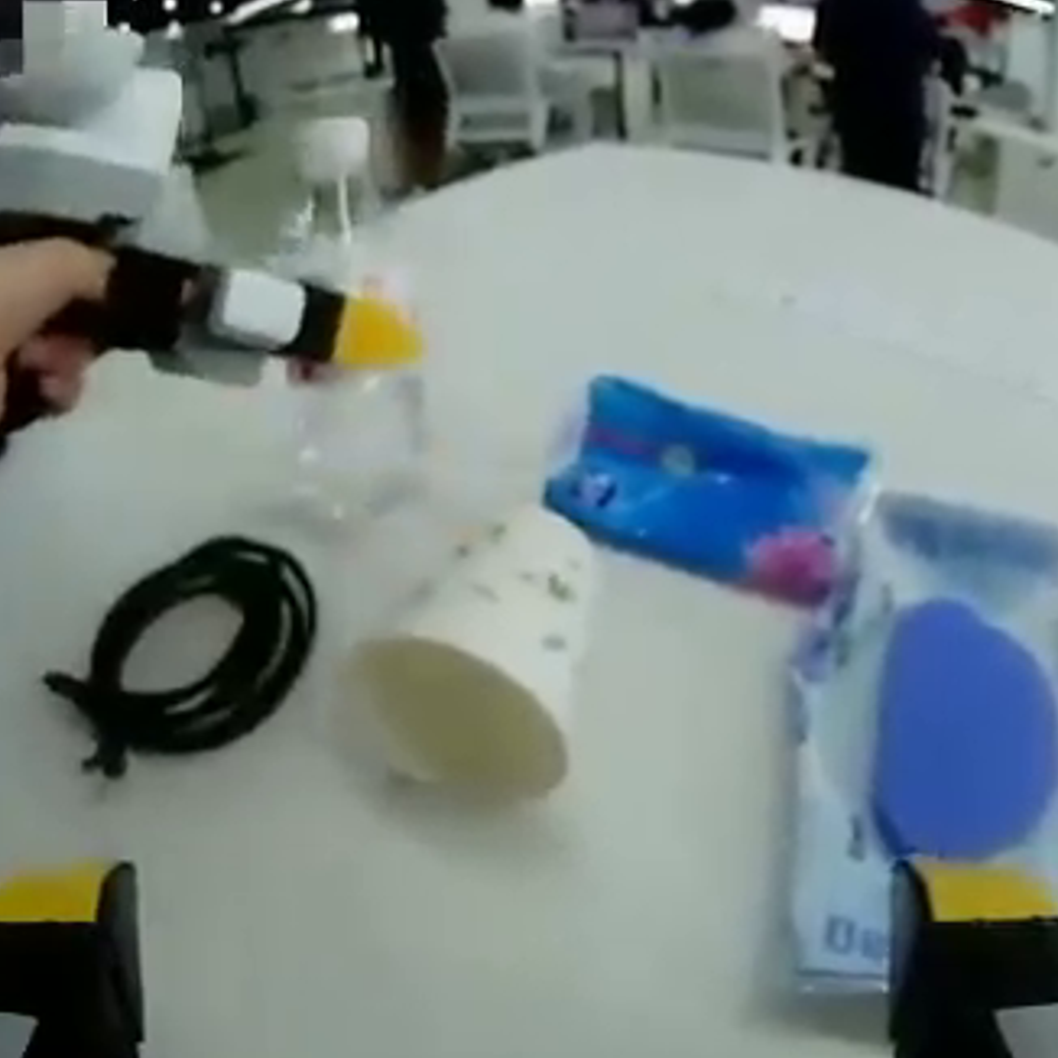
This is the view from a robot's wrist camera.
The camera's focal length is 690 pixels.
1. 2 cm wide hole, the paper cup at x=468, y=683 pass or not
no
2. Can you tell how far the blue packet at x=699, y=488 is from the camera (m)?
approx. 0.285 m
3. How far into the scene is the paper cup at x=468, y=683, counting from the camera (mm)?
approx. 176 mm
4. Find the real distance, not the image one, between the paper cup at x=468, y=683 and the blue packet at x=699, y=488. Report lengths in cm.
approx. 15.6 cm
